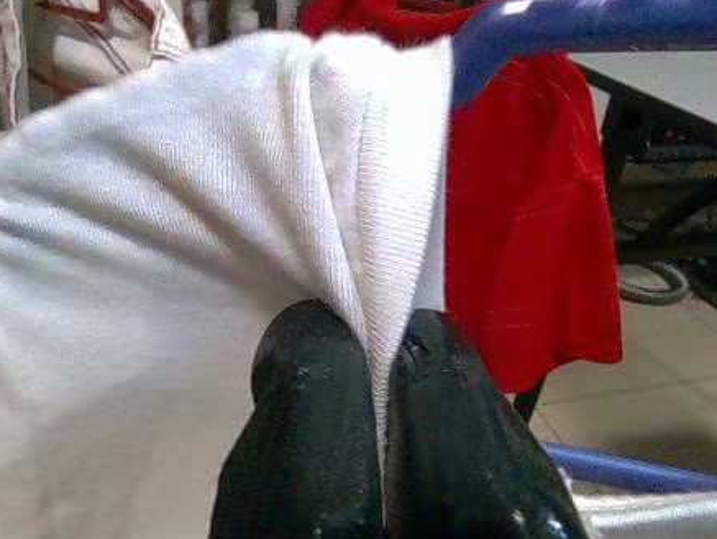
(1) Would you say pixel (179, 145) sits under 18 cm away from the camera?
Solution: Yes
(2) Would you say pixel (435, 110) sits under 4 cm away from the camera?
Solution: No
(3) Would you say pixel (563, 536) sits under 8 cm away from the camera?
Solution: Yes
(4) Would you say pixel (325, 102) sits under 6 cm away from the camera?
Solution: No
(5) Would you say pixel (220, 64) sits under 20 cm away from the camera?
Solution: Yes
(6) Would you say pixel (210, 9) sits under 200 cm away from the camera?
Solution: Yes
